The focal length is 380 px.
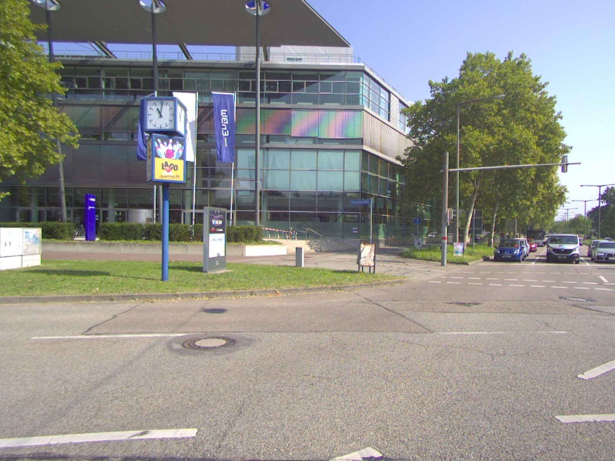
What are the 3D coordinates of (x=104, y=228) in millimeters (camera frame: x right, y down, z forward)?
(-12842, -124, 23439)

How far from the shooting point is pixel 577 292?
1207 cm

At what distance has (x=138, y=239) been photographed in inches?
904

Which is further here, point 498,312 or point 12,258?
point 12,258

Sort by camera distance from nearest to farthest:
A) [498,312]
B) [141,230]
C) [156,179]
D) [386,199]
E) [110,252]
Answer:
[498,312] → [156,179] → [110,252] → [141,230] → [386,199]

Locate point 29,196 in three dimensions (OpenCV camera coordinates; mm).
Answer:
(-31342, -3736, 41280)

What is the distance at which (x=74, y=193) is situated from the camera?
136 ft

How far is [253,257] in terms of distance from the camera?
66.1 feet

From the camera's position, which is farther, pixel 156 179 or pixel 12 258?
pixel 12 258

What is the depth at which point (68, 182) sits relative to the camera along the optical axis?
116 feet

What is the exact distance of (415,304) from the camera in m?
9.28

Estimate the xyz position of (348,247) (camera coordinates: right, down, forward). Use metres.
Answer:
(3.54, 1.43, 33.17)

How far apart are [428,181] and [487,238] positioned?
62.7 feet

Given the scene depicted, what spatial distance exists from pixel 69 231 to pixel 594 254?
1393 inches

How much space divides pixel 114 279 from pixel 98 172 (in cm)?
2916

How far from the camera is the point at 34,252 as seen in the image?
53.3ft

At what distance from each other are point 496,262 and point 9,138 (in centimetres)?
2619

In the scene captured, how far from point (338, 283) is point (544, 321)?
5.85m

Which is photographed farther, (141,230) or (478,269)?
(141,230)

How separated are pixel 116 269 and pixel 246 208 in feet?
76.8

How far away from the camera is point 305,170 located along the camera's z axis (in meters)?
36.7

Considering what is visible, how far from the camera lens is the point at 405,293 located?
438 inches

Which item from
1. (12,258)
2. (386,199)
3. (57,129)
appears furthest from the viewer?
(386,199)
